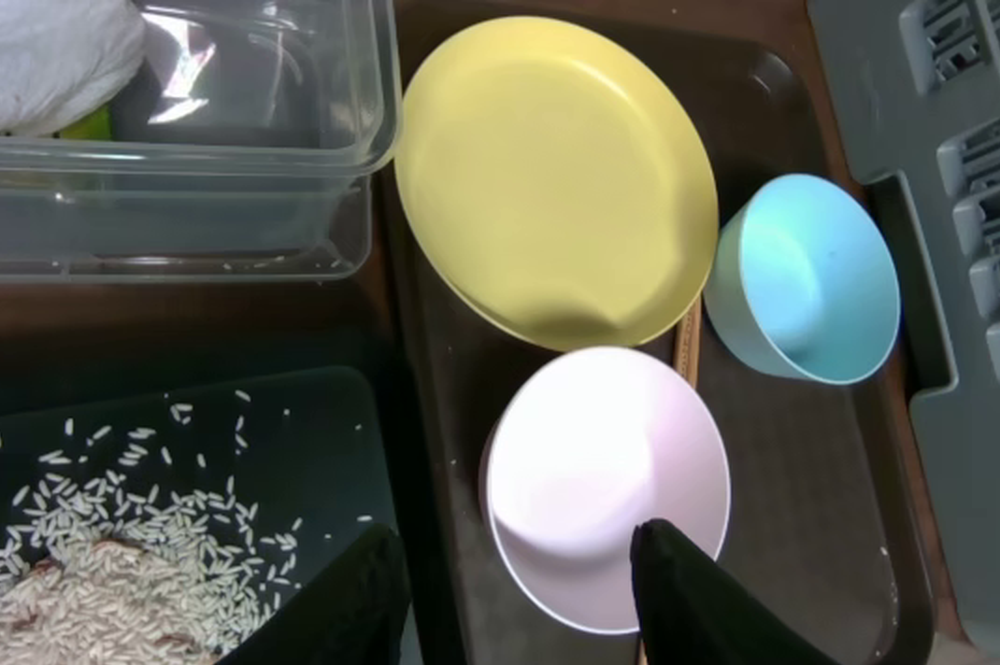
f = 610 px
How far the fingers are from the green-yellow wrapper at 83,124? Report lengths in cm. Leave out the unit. 25.5
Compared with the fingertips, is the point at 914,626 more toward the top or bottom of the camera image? bottom
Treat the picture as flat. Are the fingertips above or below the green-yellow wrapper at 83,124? below
